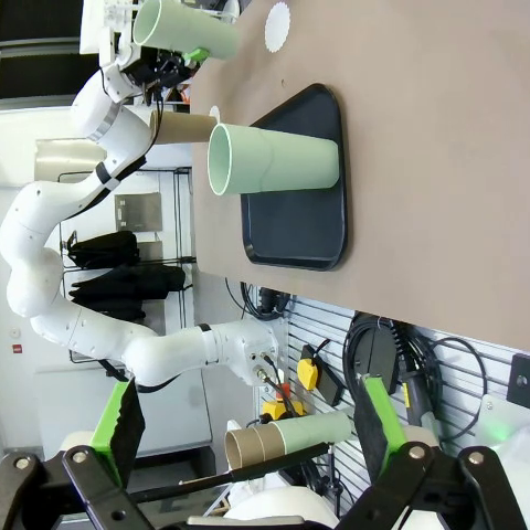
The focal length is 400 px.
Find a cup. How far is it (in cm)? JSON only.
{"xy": [250, 159], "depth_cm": 43.9}
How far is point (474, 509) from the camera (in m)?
0.089
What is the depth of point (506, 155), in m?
0.273
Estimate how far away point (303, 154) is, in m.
0.474
